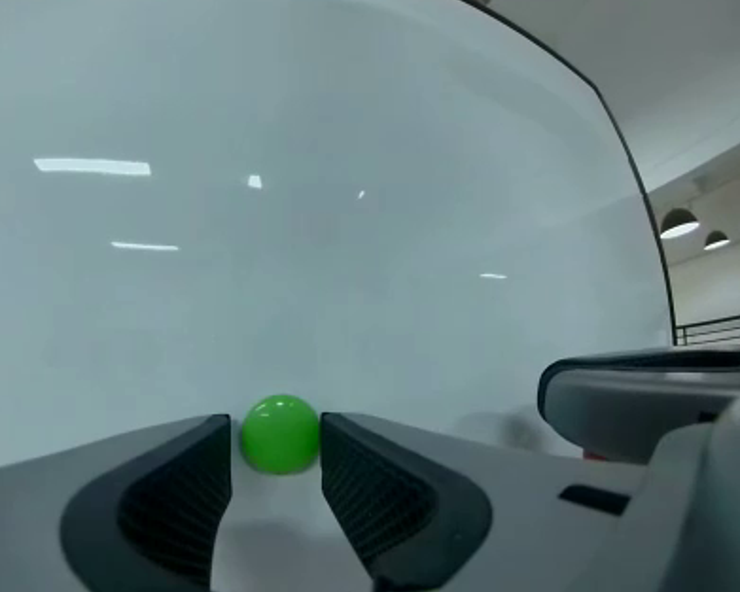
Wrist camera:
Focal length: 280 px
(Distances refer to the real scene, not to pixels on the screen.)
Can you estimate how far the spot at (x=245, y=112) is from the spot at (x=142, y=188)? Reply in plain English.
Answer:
Somewhere around 2.5 inches.
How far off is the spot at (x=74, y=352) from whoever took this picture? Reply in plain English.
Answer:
The spot at (x=74, y=352) sits about 2.8 inches away.
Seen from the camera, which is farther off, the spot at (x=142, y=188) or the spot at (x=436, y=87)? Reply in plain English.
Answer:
The spot at (x=436, y=87), I'd say.
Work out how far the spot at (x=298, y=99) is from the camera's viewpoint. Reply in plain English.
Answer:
5.1 inches, roughly.
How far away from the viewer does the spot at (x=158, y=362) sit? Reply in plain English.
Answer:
About 3.4 inches from the camera.
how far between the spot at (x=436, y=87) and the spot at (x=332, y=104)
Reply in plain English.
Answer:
Roughly 3.7 inches.
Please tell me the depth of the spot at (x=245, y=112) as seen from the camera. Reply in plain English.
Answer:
The depth is 4.5 inches.
